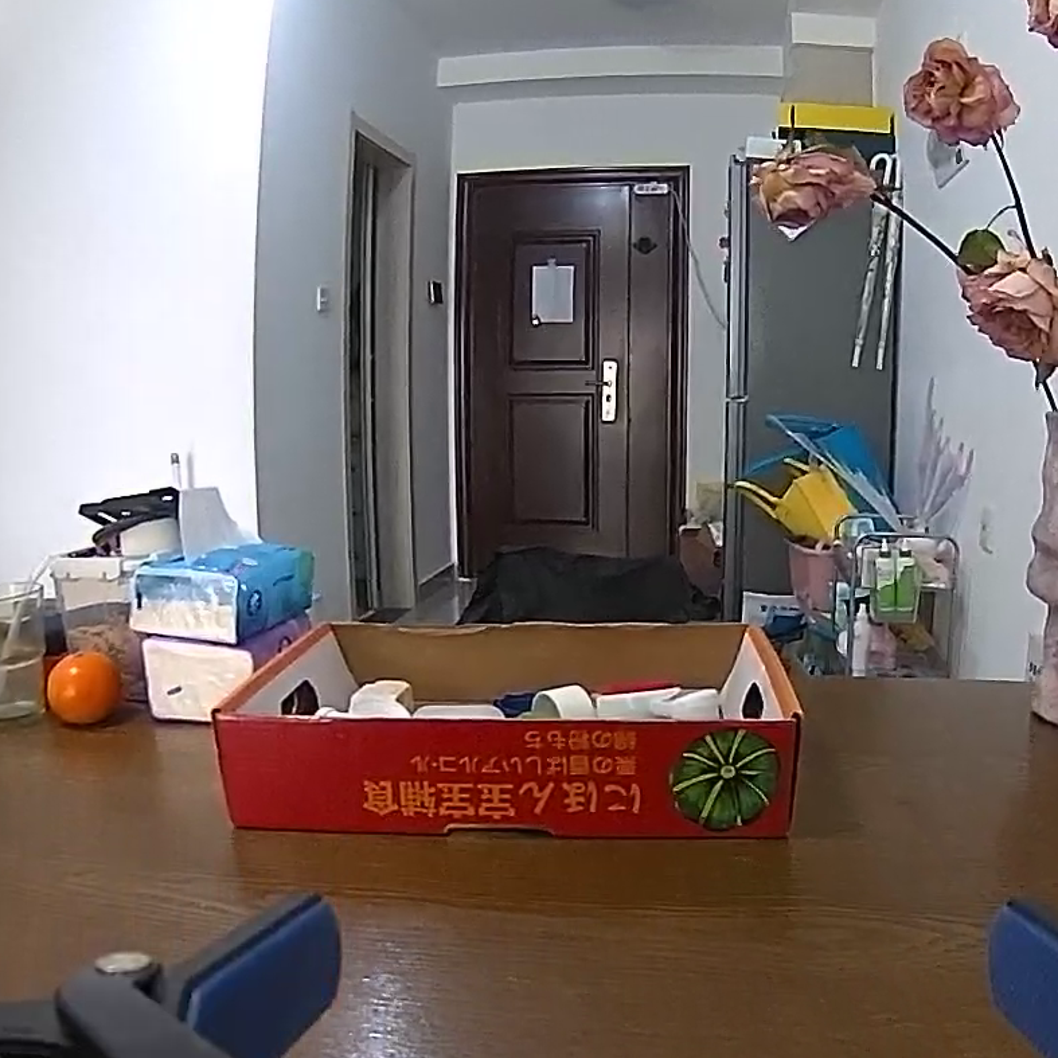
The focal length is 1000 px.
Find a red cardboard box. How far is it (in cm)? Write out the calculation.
Location: (296, 775)
Edges: (215, 731), (799, 731)
Size in pixels = 799 - 215 = 584 px
True size ≈ 32.6 cm
Distance = focal length · true size / size in pixels = 1000 · 32.6 / 584 = 55.8 cm
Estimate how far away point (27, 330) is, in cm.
273.2
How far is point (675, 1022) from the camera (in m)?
0.387
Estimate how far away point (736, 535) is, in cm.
335.4
